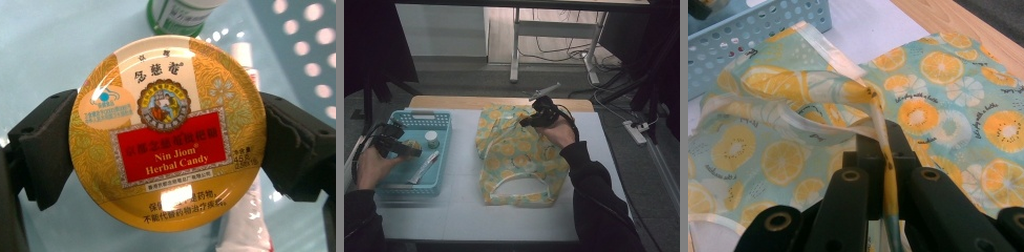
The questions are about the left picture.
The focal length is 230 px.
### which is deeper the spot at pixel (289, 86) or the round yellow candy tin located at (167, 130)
The spot at pixel (289, 86).

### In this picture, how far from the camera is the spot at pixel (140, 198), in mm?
77 mm.

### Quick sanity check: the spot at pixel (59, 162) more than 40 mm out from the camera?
Yes.

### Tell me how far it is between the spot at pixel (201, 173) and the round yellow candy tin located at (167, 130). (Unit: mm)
19 mm.

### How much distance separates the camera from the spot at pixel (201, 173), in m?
0.081 m.

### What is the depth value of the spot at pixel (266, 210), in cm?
15.7 cm.

